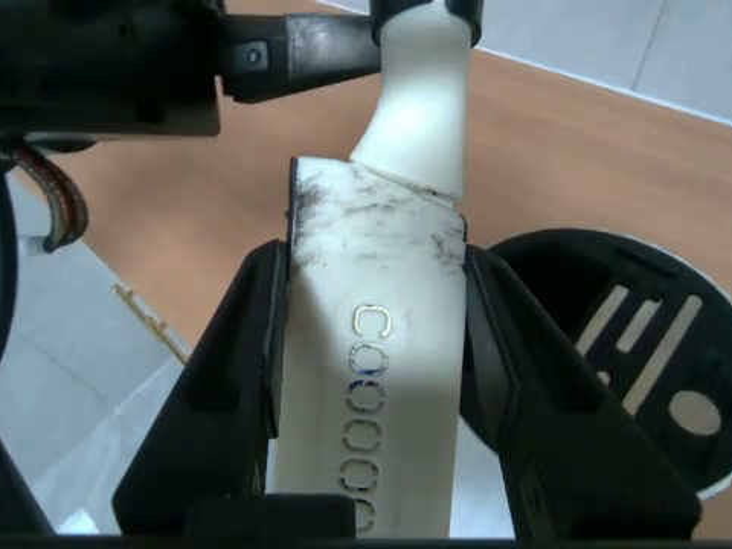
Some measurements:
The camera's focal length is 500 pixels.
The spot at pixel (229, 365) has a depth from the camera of 9 cm.
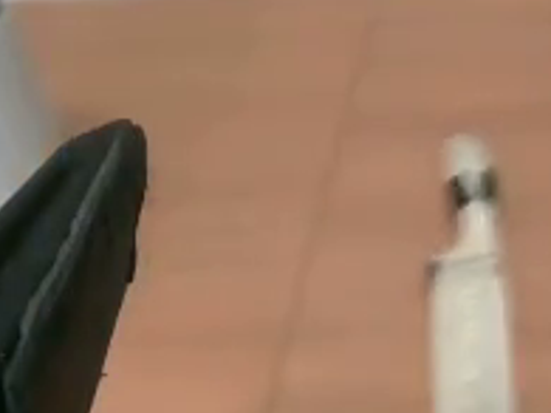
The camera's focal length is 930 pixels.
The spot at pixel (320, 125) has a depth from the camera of 65 cm.
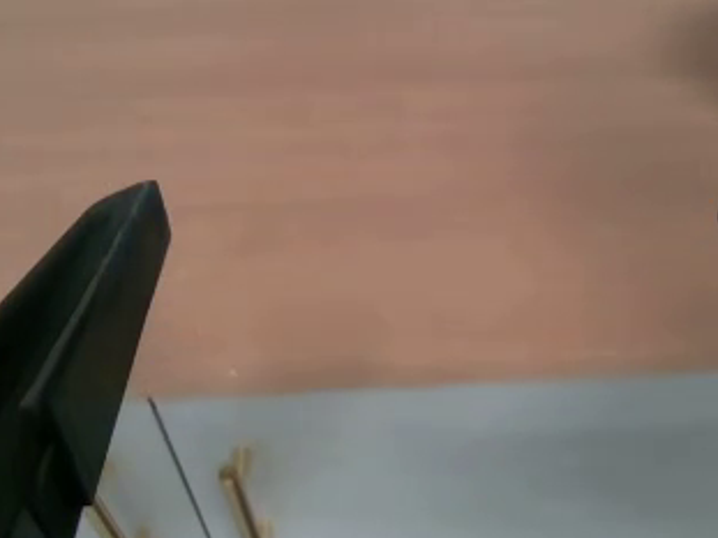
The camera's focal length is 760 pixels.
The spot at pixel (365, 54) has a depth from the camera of 55 cm.
